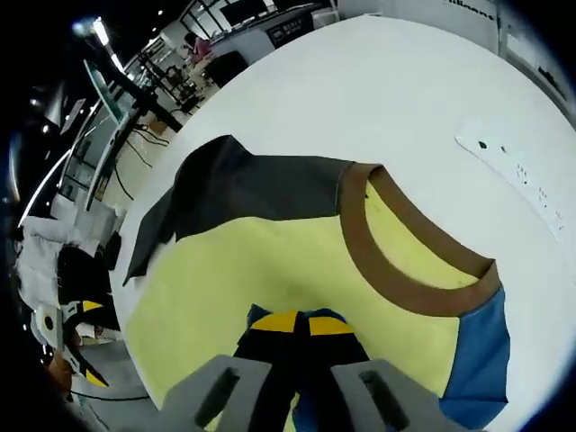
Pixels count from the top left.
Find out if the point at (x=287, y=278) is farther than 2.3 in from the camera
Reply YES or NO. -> YES
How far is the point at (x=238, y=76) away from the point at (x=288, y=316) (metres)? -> 0.480 m
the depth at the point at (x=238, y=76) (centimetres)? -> 32.6 cm
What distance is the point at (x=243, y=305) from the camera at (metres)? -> 0.140 m
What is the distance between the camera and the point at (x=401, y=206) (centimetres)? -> 12.4 cm
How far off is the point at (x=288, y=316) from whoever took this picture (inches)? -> 4.0 in
